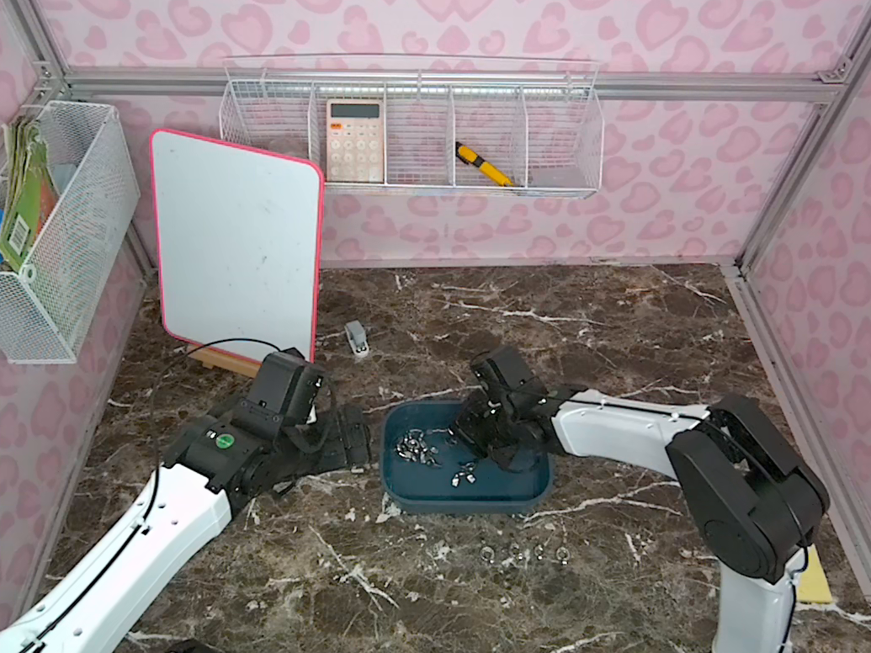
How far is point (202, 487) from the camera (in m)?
0.509
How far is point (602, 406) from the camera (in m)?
0.664
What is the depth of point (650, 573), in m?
0.858
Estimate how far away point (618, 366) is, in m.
1.079
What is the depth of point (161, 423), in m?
1.021
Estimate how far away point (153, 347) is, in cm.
112.0
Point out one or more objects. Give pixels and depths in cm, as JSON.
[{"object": "teal plastic storage box", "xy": [427, 466], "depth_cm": 95.7}, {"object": "pile of silver wing nuts", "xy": [411, 446], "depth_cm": 97.3}]
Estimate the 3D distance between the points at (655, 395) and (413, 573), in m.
0.489
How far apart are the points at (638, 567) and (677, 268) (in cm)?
60.7
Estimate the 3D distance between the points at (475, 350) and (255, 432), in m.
0.572
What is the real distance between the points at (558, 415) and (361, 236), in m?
0.650
